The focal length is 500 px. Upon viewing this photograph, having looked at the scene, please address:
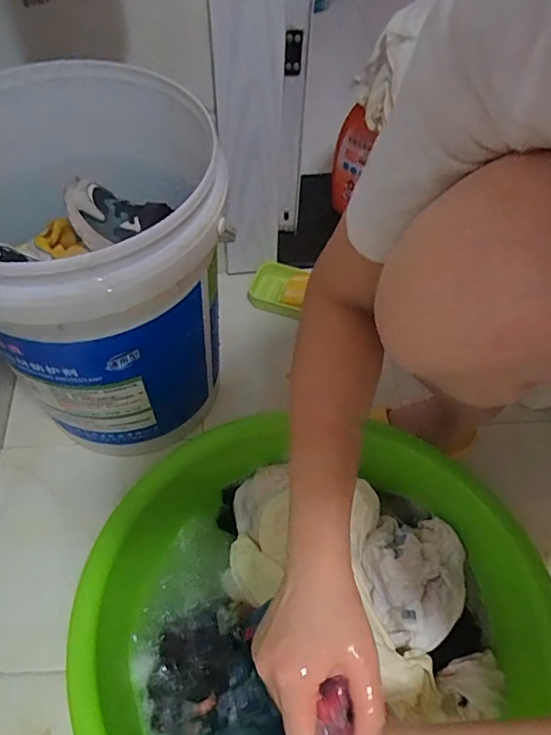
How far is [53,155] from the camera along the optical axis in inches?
23.15

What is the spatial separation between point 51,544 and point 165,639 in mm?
212

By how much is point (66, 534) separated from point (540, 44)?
2.100 ft

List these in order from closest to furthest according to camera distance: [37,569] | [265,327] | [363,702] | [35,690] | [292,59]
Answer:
1. [363,702]
2. [35,690]
3. [37,569]
4. [292,59]
5. [265,327]

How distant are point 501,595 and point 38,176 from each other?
68.7 centimetres

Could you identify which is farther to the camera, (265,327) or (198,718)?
(265,327)

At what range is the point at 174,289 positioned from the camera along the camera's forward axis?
46.3cm

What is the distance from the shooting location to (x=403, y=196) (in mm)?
307

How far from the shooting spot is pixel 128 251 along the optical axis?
0.404 metres

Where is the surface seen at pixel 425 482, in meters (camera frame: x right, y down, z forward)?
(0.159, 0.126, 0.532)

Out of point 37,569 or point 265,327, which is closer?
point 37,569

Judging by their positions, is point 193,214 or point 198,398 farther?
point 198,398

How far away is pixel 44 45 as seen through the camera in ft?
1.896

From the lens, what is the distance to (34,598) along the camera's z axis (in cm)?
55.4

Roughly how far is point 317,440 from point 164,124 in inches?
15.42

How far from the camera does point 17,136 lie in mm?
562

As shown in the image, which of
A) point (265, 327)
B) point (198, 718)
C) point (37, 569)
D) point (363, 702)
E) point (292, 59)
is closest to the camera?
point (363, 702)

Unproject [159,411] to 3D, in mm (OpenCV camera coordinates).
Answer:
(-146, 58, 612)

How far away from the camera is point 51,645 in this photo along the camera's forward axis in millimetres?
532

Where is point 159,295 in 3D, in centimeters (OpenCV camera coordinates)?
(-10.4, -6.2, 45.0)

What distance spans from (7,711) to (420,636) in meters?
0.456

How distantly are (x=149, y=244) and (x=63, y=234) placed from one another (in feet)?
0.648

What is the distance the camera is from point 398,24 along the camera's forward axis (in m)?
0.729
